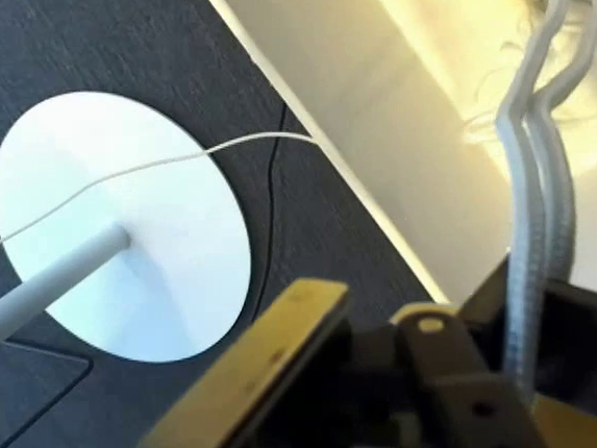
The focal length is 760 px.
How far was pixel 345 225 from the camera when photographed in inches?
52.06

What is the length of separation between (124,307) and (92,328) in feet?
0.359

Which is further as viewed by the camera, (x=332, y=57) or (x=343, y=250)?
(x=343, y=250)

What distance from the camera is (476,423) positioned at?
0.306 feet

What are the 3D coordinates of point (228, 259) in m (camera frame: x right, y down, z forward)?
(-0.127, 0.067, 1.447)

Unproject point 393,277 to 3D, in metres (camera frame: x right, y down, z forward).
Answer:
(0.166, 0.094, 1.324)

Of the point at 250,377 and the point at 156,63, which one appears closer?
the point at 250,377

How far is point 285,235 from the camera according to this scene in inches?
54.39

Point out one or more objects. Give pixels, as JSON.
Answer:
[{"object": "cord", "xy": [525, 201]}]

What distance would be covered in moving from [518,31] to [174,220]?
1.085 metres

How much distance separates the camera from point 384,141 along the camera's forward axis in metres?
0.397

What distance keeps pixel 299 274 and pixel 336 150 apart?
1.049 meters

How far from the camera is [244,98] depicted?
1.323 meters

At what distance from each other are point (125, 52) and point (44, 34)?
0.169 metres

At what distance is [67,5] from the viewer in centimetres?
140.0

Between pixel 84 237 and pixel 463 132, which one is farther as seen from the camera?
pixel 84 237

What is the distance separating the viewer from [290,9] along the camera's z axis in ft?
1.283

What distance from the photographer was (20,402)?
1.869 metres
